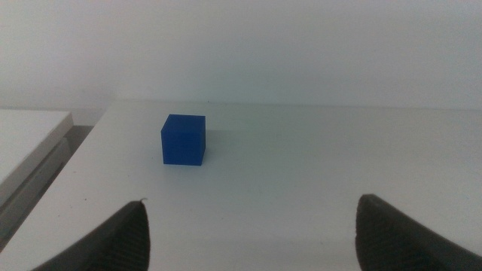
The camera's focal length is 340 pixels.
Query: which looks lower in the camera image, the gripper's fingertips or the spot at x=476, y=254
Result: The spot at x=476, y=254
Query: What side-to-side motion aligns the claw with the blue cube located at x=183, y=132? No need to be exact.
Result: 8cm left
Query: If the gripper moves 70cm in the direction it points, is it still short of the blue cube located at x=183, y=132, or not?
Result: No
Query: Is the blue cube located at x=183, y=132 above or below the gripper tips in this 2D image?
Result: Above
